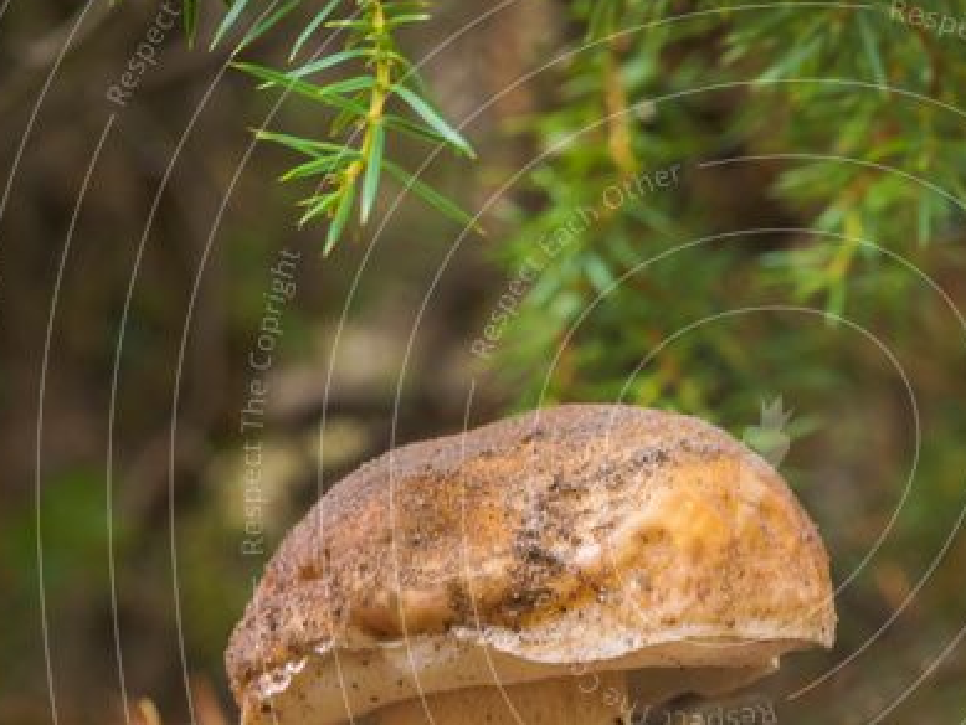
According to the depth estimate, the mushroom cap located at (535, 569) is 36.8 centimetres from the camera.
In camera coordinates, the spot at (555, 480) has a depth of 37.7 centimetres.
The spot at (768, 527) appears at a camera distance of 37.8 centimetres.
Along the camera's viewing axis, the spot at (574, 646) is 36.8 centimetres out.
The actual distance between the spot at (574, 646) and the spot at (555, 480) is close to 2.6 centimetres.
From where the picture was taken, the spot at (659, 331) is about 48.8 centimetres away.
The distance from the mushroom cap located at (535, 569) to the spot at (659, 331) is 12.8 centimetres.
